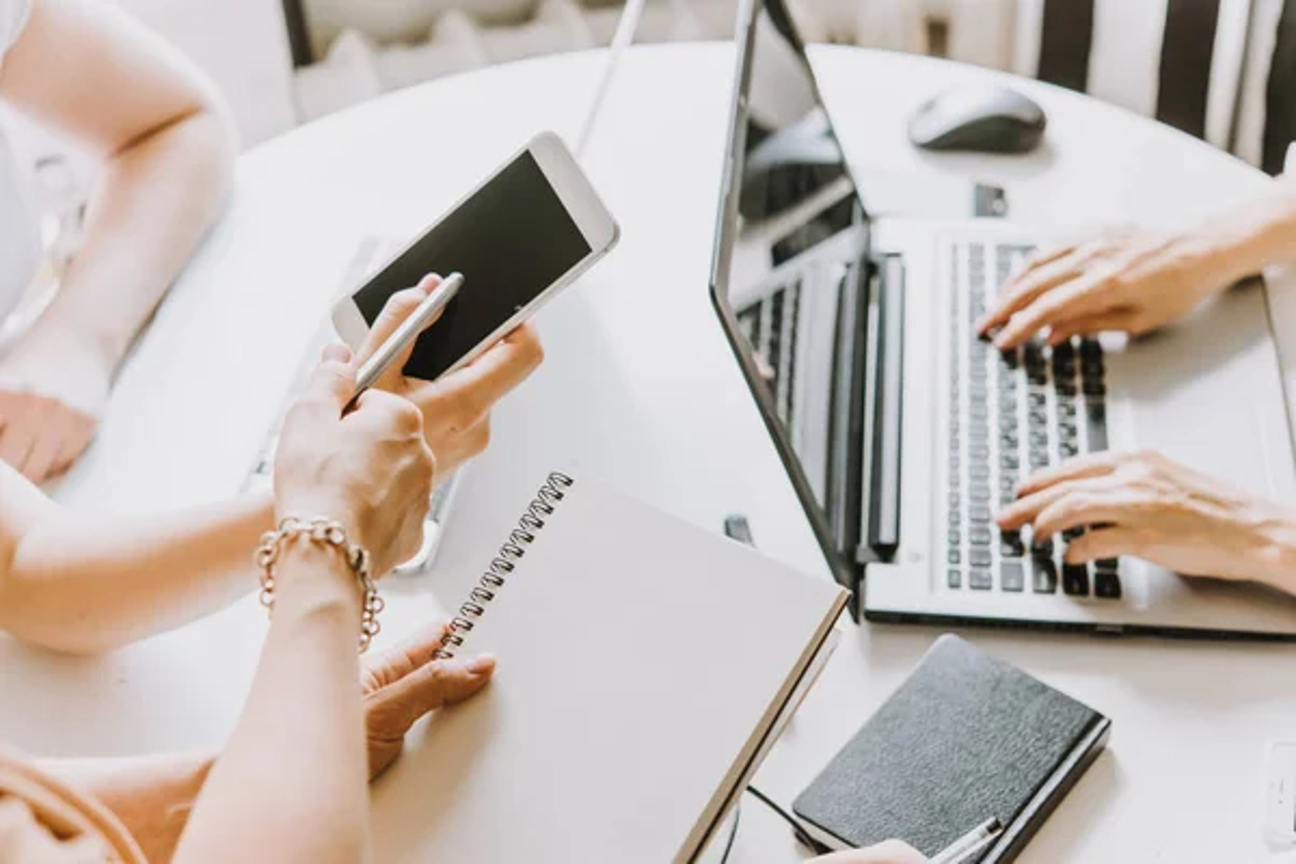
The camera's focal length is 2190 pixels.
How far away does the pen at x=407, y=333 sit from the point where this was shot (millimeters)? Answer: roughly 967 millimeters
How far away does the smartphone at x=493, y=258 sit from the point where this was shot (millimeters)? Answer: roughly 1025 millimeters
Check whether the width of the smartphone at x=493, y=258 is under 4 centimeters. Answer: no
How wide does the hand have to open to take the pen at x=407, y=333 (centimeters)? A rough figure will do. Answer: roughly 1 centimeter
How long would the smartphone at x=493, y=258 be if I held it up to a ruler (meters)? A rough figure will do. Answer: roughly 0.14 meters
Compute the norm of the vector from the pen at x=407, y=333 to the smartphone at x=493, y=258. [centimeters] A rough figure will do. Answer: roughly 8 centimeters
